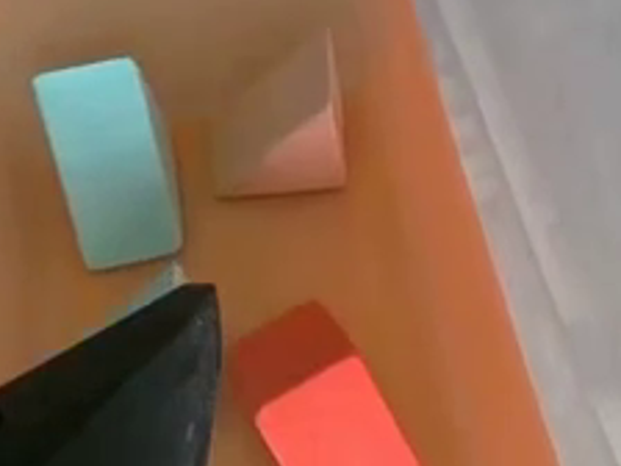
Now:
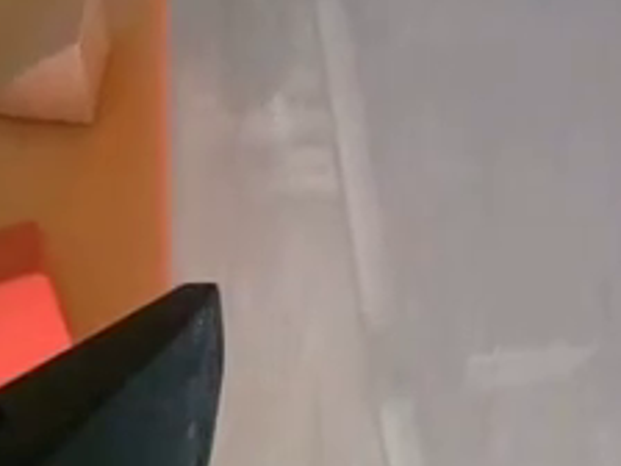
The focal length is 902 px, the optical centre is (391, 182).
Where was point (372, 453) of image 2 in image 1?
out of view
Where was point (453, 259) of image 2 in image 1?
out of view
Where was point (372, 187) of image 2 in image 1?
out of view
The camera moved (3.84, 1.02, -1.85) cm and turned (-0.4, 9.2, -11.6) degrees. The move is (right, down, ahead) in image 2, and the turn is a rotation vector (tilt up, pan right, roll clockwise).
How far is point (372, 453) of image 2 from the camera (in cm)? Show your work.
Same point in image 1: out of view, so can't triangulate
Depth: about 25.4 cm
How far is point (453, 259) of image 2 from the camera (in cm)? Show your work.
Same point in image 1: out of view, so can't triangulate
Depth: about 28.8 cm
